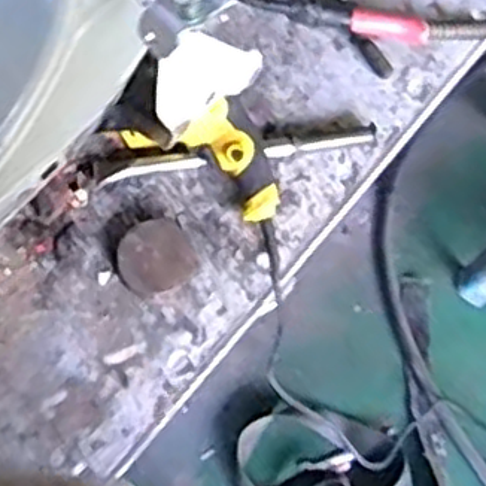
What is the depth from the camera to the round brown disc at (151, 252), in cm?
102.7
